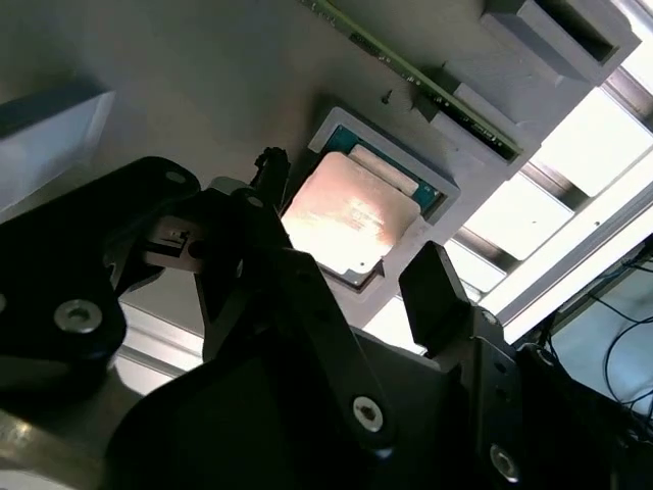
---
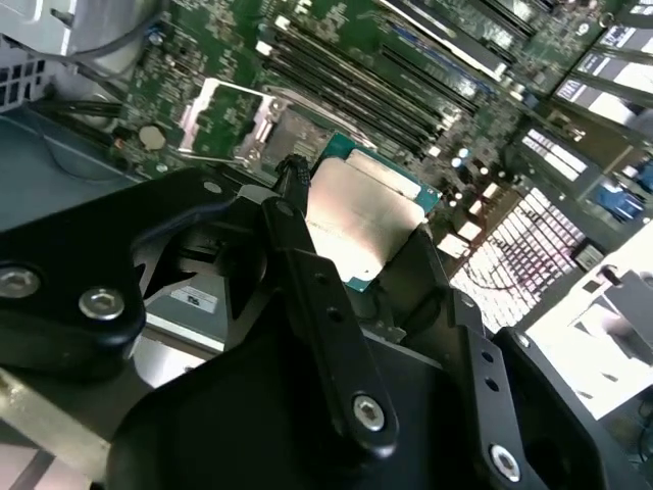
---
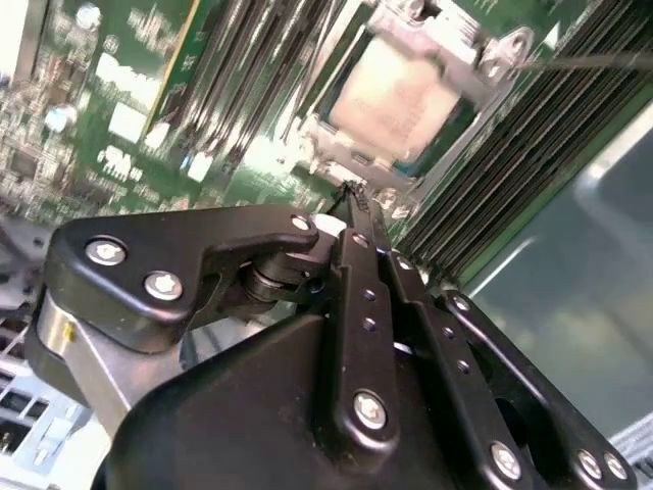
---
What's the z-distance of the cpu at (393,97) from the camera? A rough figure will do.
~16 cm.
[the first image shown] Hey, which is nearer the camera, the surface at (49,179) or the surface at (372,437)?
The surface at (372,437).
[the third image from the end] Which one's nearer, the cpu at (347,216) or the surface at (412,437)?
The surface at (412,437).
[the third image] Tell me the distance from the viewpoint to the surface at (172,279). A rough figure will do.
~7 cm.
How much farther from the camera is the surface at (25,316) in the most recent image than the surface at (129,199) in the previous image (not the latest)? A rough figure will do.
14 cm.
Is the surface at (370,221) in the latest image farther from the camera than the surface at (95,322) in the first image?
Yes.
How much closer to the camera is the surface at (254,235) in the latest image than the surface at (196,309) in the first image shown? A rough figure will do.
10 cm.
